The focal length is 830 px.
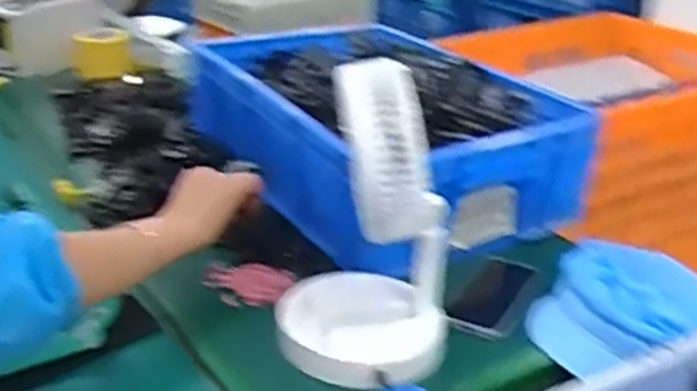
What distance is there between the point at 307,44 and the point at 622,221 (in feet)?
2.13

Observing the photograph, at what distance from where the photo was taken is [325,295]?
0.89 m

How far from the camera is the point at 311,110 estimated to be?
1.16 m

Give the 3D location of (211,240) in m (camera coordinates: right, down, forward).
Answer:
(-0.152, 0.050, 0.908)

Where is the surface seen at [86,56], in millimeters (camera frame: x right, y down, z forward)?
(-482, -255, 1506)

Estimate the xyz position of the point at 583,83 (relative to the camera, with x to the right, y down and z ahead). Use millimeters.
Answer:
(479, -228, 1766)

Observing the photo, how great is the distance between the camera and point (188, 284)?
0.94 metres

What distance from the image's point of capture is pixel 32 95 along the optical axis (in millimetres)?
1476

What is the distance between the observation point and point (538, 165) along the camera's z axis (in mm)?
971

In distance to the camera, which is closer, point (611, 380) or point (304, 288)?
point (611, 380)

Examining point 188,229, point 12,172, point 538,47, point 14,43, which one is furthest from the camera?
point 538,47

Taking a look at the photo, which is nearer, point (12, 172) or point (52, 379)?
point (52, 379)

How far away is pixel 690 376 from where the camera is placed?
2.453ft

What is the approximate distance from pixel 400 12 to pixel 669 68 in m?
0.99

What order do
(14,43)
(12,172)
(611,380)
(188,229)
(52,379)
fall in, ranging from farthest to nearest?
(14,43), (12,172), (188,229), (52,379), (611,380)

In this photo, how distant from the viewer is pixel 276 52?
1280 millimetres

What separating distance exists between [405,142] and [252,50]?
627 mm

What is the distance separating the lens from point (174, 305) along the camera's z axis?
3.070ft

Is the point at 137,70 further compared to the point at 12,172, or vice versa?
the point at 137,70

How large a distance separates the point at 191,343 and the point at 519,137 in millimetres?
421

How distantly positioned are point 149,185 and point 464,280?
46.5 cm

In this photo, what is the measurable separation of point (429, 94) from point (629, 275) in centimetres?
33.4

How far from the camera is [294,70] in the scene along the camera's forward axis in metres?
1.28
